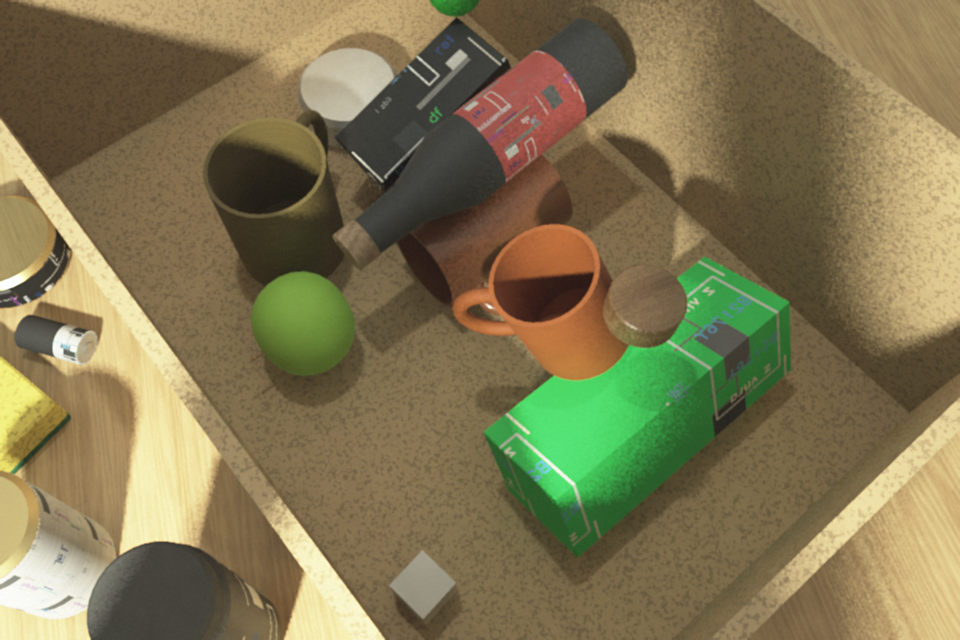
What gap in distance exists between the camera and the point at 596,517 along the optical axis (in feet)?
1.804

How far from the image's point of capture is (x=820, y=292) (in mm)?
631

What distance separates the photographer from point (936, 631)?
1.869ft

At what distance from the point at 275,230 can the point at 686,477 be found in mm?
332

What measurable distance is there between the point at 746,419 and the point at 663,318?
0.592 feet

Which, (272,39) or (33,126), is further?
(272,39)

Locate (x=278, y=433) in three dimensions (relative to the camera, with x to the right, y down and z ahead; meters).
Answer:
(-0.144, 0.081, 0.627)

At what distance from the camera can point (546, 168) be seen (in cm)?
64.2

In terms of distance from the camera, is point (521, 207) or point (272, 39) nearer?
point (521, 207)

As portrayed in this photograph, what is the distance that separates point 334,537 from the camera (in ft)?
1.951

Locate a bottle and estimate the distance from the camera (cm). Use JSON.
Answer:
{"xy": [493, 137], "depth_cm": 58.2}

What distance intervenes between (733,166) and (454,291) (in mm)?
218

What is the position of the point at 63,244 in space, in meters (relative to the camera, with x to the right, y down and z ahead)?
(-0.323, -0.059, 0.681)

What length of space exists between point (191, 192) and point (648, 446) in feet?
1.389

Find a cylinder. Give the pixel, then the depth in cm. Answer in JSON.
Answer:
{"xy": [644, 306], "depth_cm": 49.4}

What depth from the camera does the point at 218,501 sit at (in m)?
0.609

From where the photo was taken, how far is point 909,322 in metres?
0.575

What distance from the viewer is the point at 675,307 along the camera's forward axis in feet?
1.626
